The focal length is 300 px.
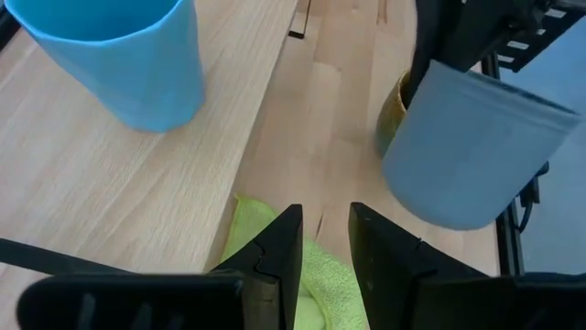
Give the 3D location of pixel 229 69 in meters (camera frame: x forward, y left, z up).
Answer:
(0.261, 0.059, 0.087)

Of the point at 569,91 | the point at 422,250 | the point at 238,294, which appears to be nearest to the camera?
the point at 238,294

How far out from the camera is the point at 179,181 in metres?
0.215

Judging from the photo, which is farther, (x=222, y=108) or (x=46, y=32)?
(x=222, y=108)

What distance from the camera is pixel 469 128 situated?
15.5cm

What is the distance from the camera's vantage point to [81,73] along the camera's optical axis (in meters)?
0.160

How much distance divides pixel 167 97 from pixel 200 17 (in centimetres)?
13.0

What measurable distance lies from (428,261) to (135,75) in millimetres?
171

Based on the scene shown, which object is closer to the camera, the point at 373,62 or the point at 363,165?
the point at 363,165

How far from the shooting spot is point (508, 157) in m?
0.152

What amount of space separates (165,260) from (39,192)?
10.0cm

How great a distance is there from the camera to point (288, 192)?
1.229 ft

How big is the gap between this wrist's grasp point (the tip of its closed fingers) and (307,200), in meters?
0.264

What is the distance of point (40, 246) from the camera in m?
0.187

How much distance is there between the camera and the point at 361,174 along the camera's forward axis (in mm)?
394

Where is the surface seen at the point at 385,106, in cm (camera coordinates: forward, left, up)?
(35.3, -10.7, 7.3)

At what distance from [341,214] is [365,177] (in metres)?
0.063

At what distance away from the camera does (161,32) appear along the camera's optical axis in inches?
5.93

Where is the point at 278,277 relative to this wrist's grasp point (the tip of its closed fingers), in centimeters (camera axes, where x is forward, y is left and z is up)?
(-4.9, 1.4, -0.3)

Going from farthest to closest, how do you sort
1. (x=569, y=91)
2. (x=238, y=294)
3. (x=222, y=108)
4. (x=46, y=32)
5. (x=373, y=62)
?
(x=569, y=91), (x=373, y=62), (x=222, y=108), (x=46, y=32), (x=238, y=294)

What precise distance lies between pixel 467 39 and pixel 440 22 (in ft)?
0.067

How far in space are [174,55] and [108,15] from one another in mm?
76

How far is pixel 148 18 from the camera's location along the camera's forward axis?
0.688 feet

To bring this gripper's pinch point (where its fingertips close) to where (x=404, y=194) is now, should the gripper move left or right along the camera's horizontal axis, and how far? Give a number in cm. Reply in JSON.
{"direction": "right", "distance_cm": 6.0}

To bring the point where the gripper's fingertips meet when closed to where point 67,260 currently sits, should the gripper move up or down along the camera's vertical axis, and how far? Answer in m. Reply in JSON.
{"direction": "down", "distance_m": 0.032}

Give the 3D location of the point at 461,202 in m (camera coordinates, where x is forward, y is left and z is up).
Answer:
(0.173, -0.098, -0.020)
